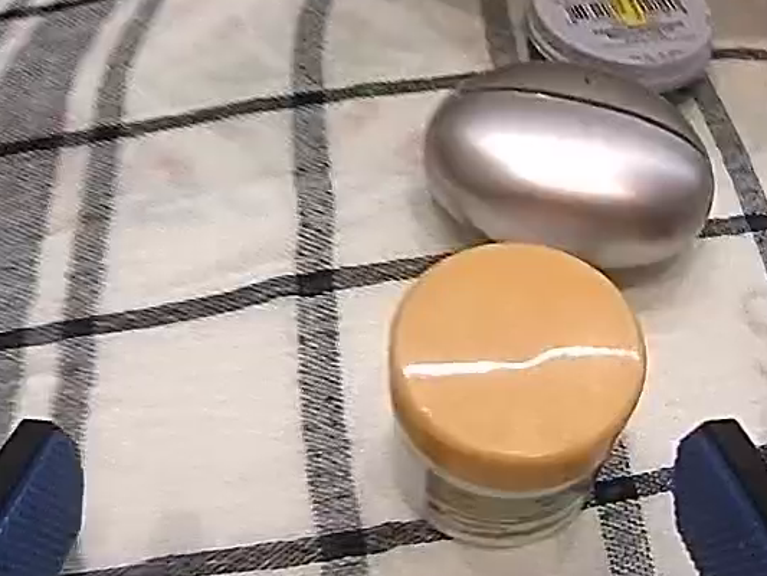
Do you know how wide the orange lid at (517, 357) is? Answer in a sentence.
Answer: Measured across, the orange lid at (517, 357) comes to 3.9 centimetres.
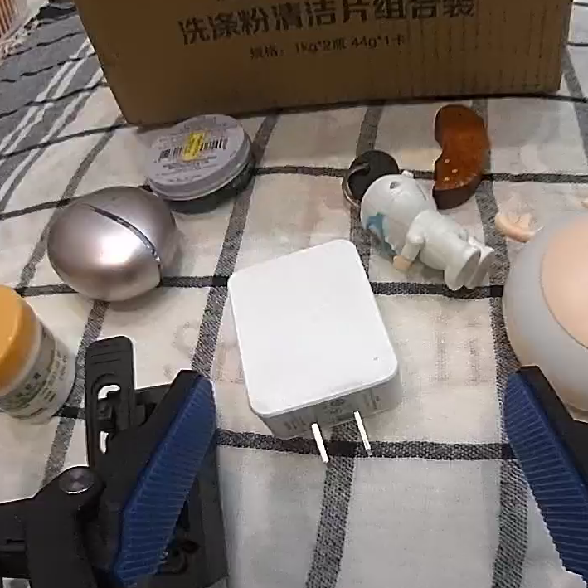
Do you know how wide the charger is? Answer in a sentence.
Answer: Measured across, the charger comes to 4.3 centimetres.
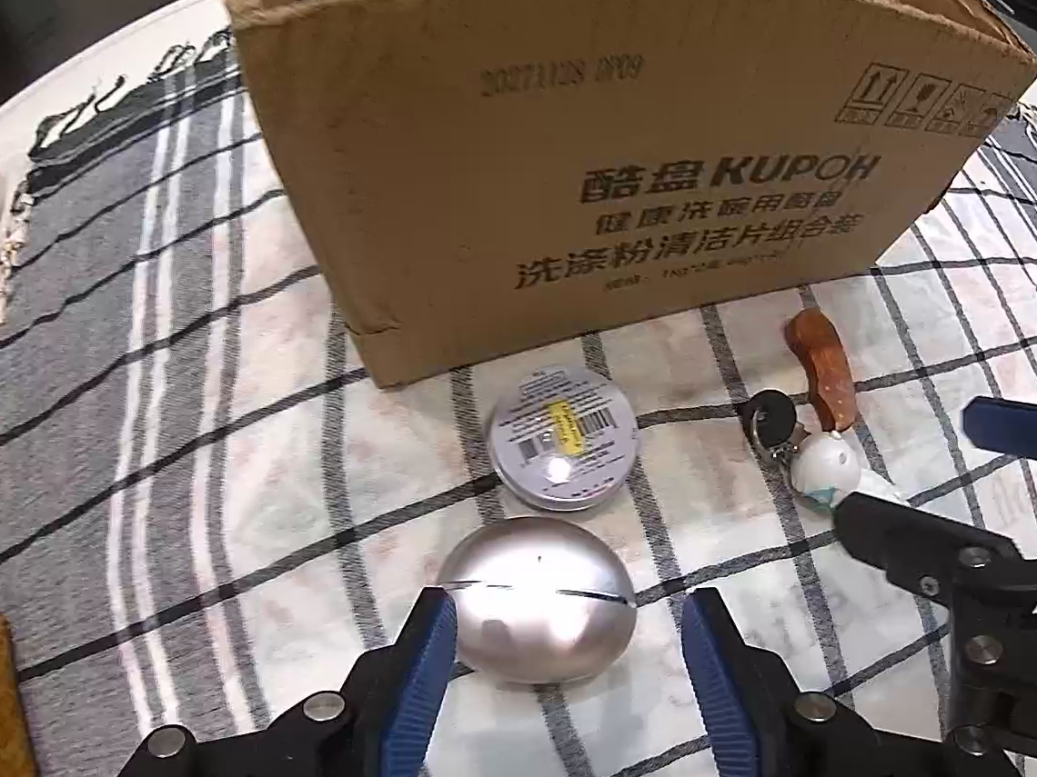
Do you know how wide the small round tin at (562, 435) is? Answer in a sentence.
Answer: Measured across, the small round tin at (562, 435) comes to 5.0 centimetres.
